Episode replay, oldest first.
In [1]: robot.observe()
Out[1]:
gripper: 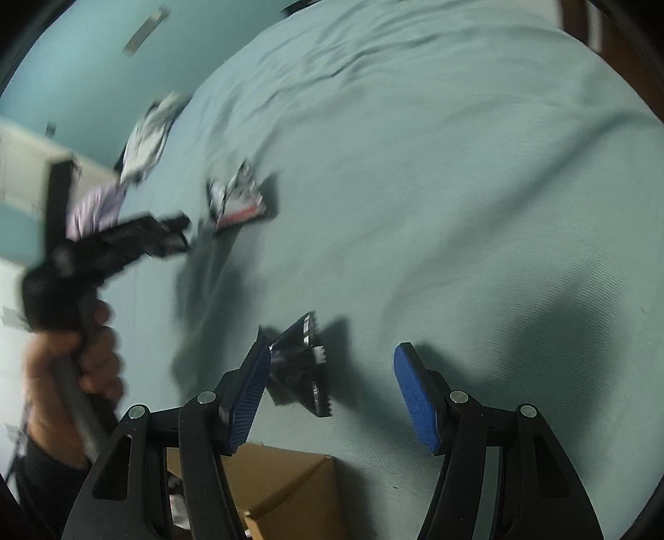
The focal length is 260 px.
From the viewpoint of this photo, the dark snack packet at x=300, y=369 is 13.8 cm away.
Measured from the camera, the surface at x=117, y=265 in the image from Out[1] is 18.2 cm away.
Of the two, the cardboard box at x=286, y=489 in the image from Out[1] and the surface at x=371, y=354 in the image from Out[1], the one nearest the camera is the cardboard box at x=286, y=489 in the image from Out[1].
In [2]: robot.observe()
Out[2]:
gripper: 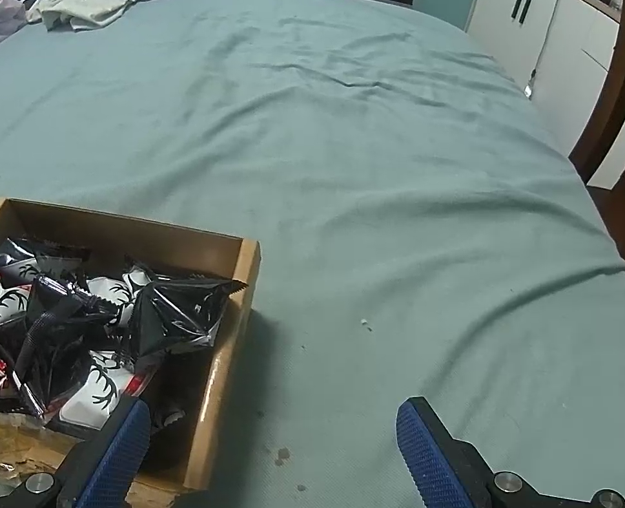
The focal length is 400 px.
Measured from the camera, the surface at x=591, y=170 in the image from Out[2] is 55.7 cm away.
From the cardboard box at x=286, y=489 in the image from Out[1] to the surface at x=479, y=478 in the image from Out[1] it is 9.3 cm.
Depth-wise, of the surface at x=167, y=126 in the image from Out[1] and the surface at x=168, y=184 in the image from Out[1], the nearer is the surface at x=168, y=184 in the image from Out[1].
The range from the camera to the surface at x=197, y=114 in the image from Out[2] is 40.4 cm.
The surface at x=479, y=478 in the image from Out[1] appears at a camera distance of 4.1 cm.
